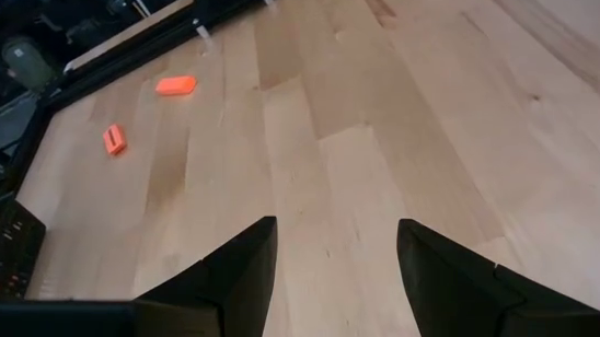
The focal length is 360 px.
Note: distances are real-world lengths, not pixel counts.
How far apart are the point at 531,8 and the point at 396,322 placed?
28.0 centimetres

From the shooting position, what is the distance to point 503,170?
227 millimetres

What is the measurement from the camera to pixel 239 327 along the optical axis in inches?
2.65

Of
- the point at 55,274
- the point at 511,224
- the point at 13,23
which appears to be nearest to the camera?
the point at 511,224

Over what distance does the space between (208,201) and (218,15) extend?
1.022 feet

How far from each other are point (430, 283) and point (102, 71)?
0.63 metres

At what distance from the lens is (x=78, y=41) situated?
112.02 inches

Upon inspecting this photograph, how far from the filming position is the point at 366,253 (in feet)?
0.77

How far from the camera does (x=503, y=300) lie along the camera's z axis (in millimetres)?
60

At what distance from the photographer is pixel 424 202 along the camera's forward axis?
23.7 centimetres

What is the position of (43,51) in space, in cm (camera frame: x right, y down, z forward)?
(-226.9, -103.0, 312.7)

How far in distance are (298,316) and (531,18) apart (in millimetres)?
299

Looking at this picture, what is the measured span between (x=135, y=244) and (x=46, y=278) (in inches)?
4.57

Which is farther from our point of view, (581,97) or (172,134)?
(172,134)

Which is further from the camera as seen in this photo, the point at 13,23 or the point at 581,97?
the point at 13,23

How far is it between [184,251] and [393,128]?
20.3 cm

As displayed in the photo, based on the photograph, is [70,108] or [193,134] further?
[70,108]

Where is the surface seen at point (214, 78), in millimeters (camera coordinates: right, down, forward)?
(-109, -114, 450)

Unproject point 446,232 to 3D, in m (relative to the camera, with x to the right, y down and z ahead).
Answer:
(0.091, 0.040, 0.220)

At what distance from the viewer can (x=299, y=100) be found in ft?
1.16

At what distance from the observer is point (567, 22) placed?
0.891 ft

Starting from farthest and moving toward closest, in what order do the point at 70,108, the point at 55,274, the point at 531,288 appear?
1. the point at 70,108
2. the point at 55,274
3. the point at 531,288

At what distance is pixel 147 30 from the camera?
592 mm
